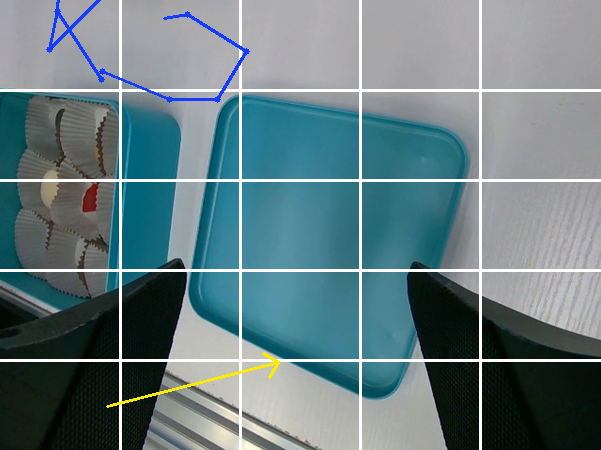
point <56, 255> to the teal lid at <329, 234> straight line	0.273 meters
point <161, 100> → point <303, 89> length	0.139 meters
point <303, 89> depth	0.266 meters
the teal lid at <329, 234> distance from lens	0.265 meters
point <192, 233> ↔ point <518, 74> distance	0.263 meters
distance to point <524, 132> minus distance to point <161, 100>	-0.115 meters
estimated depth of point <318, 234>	0.268 meters
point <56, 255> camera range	0.353 meters
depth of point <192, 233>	0.320 meters
